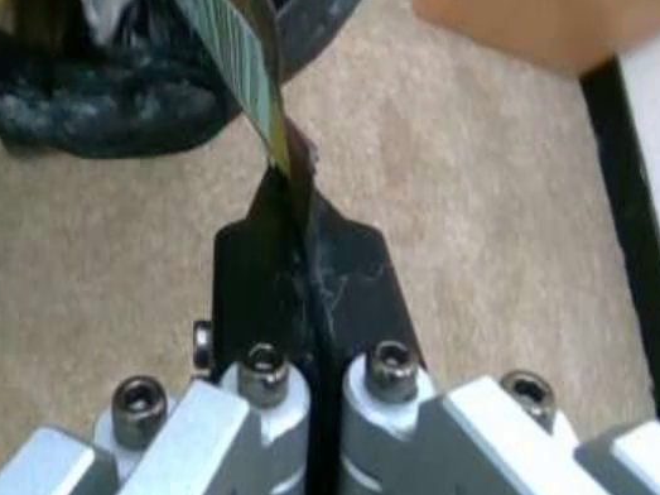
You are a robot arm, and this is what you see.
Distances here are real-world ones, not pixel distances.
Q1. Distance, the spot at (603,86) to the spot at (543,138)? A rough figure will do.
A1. Roughly 0.14 metres.

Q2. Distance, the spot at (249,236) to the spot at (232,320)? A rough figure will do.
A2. Roughly 0.02 metres.

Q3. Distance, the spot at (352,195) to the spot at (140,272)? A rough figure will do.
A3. Roughly 0.22 metres.

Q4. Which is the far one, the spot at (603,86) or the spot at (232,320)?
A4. The spot at (603,86).

